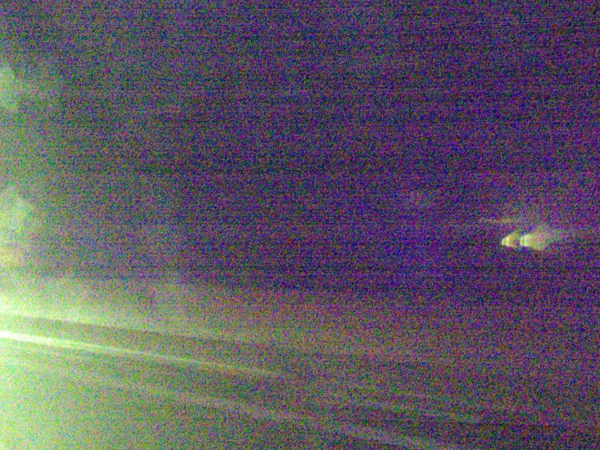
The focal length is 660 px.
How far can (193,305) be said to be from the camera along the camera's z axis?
7.75m

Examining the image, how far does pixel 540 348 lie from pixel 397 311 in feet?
4.15

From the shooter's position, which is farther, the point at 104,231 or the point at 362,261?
the point at 104,231

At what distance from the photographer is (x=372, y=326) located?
6541 millimetres

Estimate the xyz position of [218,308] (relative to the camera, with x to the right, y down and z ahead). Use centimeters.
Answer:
(-94, 93, 753)

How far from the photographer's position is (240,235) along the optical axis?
404 inches

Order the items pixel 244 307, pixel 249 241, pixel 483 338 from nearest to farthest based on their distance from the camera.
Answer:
pixel 483 338 → pixel 244 307 → pixel 249 241

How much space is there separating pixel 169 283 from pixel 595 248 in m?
4.70

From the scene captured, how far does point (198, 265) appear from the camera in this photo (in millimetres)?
9395

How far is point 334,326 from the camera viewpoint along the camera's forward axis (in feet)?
22.2

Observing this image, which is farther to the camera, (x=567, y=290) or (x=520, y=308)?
(x=567, y=290)

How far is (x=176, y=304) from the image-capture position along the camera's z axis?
788 centimetres

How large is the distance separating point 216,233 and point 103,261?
1896mm

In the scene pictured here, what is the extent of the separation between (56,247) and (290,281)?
6.08m

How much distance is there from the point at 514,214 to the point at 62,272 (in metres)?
22.2

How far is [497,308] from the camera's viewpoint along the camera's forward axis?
233 inches

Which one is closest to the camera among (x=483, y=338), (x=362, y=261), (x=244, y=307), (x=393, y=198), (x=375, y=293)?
(x=483, y=338)

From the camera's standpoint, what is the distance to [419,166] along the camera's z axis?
47.3 m

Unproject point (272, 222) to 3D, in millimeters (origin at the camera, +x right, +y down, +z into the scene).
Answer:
(-438, -40, 9946)

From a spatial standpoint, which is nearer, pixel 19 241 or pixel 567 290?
pixel 567 290

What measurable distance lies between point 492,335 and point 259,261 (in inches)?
153

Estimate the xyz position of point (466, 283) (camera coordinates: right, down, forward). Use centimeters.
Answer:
(159, 56, 677)

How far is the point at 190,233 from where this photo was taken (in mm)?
10761
